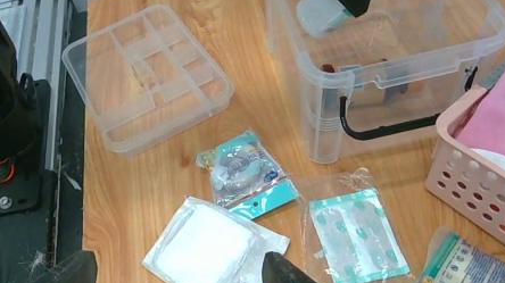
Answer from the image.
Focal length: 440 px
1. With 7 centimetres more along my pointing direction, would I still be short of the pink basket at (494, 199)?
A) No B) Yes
B
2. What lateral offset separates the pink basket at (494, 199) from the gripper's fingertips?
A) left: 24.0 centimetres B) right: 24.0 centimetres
B
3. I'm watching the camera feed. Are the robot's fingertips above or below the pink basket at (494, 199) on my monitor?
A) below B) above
A
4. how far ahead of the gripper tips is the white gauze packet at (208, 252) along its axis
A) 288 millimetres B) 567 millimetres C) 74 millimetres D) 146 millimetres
D
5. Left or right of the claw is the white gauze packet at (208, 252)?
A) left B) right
B
